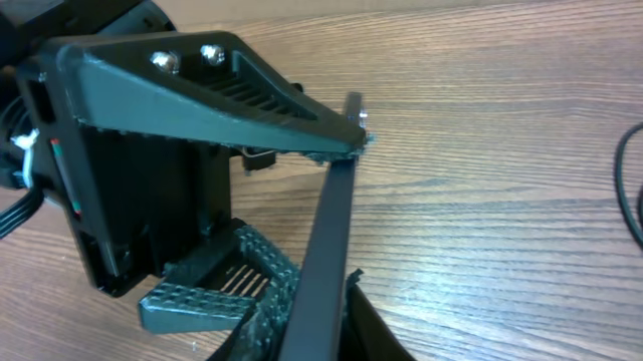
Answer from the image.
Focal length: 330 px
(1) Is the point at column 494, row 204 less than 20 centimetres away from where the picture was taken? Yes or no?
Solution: No
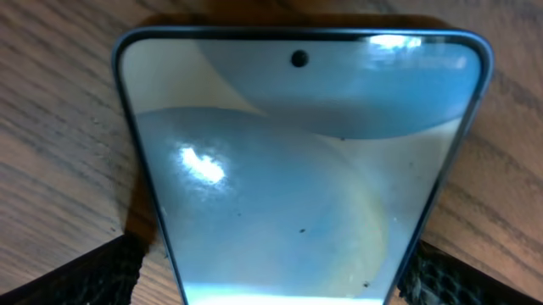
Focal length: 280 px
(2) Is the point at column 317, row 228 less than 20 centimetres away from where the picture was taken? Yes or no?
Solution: Yes
